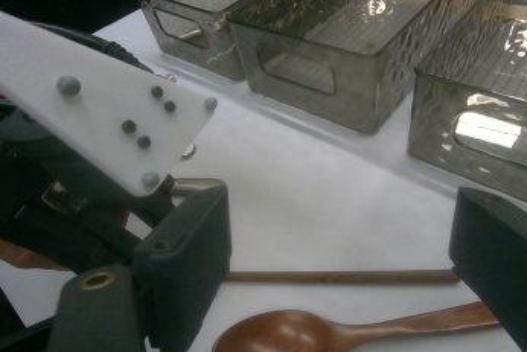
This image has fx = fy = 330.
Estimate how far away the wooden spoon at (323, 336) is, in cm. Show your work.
Real size ≈ 12.7 cm
Opposite edges: (217, 341), (453, 331)
Size in the image = √((453 - 217)² + (341 - 331)²) = 236 px
Distance from the camera = focal length · real size / size in the image = 330 · 12.7 / 236 = 17.8 cm
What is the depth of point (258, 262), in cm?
22.5
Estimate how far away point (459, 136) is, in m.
0.23
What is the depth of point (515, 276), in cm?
7.5
